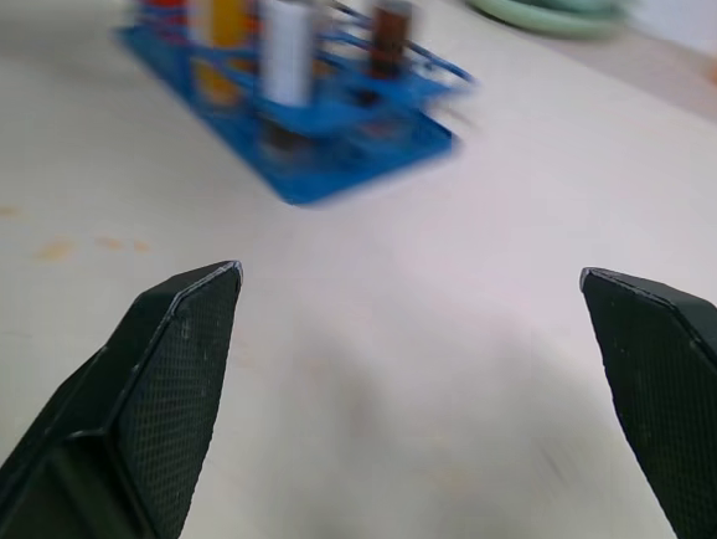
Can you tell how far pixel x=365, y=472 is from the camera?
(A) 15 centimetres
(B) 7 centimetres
(A)
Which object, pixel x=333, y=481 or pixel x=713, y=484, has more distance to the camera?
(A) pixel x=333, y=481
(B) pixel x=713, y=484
(A)
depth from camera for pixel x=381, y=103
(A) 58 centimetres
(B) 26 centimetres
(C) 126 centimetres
(B)
